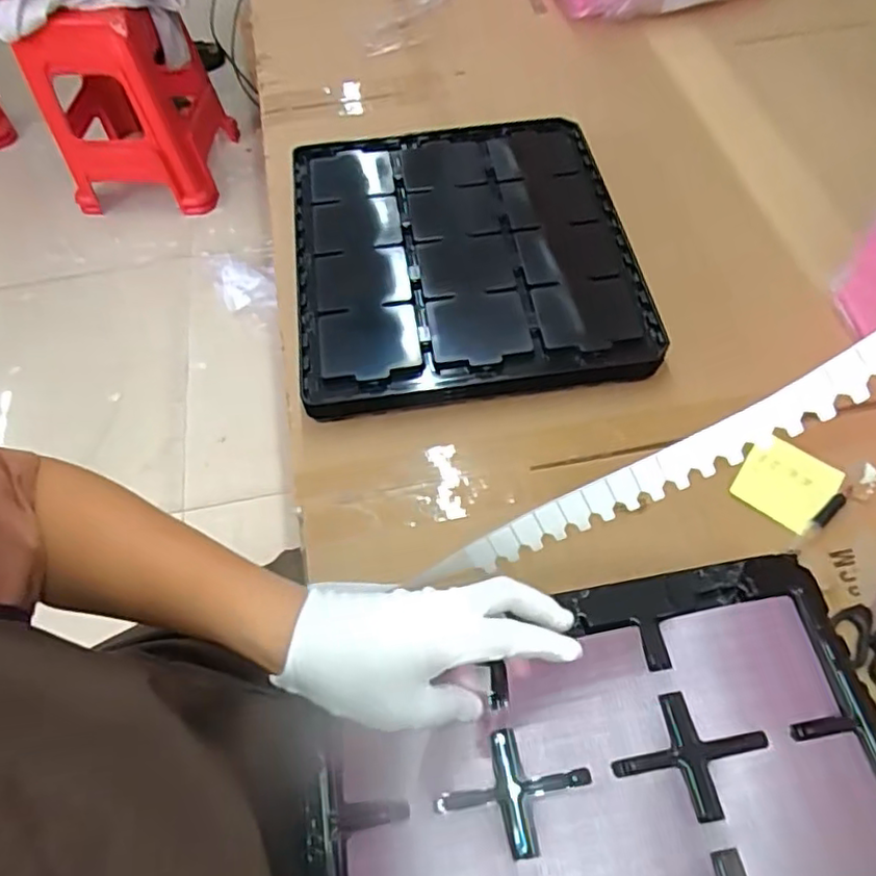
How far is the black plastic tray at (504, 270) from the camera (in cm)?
71.0
